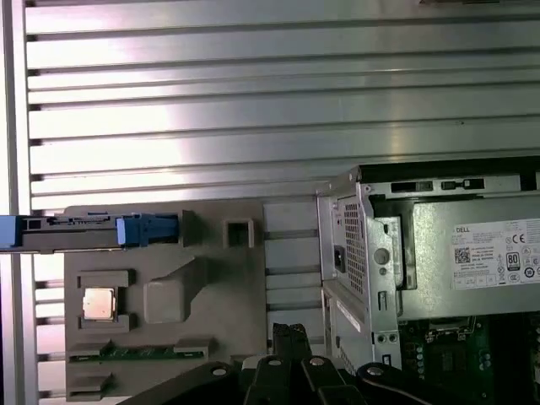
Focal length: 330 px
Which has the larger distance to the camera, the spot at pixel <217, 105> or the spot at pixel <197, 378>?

the spot at pixel <217, 105>

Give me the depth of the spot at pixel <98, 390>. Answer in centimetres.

around 33.0 cm

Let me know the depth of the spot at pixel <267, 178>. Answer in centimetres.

around 37.3 cm

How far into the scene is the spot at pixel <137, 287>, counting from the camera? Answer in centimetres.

around 35.7 cm

